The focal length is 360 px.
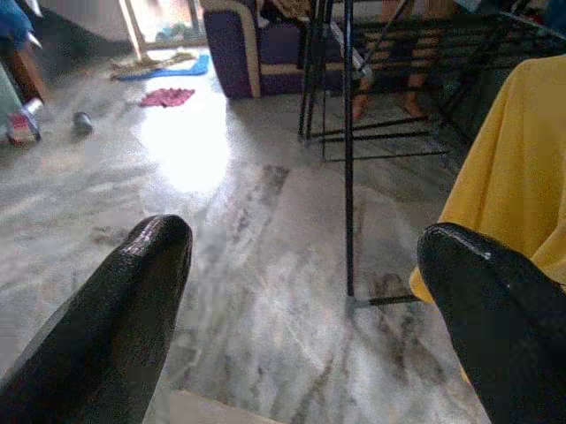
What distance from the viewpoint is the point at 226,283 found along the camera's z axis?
0.919 meters

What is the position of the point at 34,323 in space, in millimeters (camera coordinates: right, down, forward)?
(-599, 271, 854)

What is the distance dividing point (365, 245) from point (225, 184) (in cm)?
52.4

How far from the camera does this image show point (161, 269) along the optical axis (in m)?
0.078

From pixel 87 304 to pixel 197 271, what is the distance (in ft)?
3.038

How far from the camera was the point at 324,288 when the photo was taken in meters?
0.899

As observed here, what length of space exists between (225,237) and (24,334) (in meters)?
0.526

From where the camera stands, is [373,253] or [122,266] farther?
[373,253]

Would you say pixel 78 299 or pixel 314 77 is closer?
pixel 78 299

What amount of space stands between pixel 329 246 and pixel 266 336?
0.312 metres

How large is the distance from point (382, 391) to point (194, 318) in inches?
17.53

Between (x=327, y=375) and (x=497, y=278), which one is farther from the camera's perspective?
(x=327, y=375)

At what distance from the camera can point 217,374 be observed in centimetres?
74.9

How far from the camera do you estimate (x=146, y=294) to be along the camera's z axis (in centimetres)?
7.0

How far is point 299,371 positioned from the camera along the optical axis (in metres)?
0.749

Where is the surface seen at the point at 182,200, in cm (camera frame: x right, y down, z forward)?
(-33.5, -3.2, 117.6)

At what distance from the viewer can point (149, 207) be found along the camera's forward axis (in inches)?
45.66

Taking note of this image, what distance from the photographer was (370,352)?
773mm

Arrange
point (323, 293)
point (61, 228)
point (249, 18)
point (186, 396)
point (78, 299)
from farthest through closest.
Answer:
point (249, 18), point (61, 228), point (323, 293), point (186, 396), point (78, 299)

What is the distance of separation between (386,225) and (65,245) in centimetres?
94.2

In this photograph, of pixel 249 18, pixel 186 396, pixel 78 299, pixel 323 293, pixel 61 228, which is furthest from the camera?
pixel 249 18

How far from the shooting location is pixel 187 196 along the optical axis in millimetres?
1191

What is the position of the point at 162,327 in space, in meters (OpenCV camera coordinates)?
(-0.027, 0.026, 0.079)
